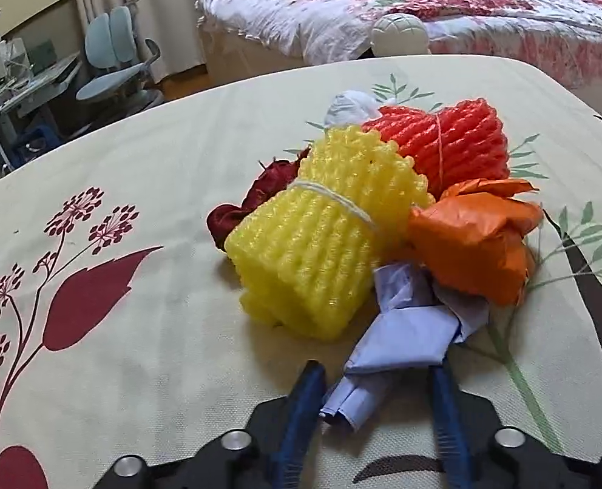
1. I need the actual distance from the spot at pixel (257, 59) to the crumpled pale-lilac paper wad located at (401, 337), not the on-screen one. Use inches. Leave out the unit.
44
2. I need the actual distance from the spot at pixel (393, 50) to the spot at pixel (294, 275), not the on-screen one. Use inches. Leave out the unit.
21
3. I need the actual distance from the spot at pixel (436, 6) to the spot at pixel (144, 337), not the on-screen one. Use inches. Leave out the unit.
28
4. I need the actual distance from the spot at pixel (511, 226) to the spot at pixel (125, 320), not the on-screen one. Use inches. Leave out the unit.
7
